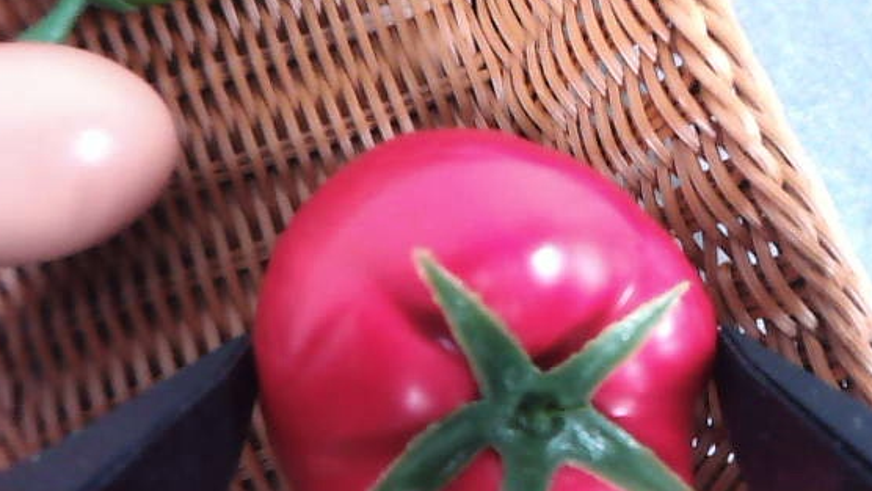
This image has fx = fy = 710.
> how far forward along the gripper's pointing direction is the egg at (77,148) relative to the finger tips
Give it in meters. Just the number.
0.025
> What lateral correction lines the TCP up with the tomato at (363,366), in meters? Just the number. Count right as positive.
-0.019
> how much to move the arm left or right and up or down so it lines up with the egg at (77,148)
Give it in meters. Just the number. Positive means right and up.
-0.079, 0.029
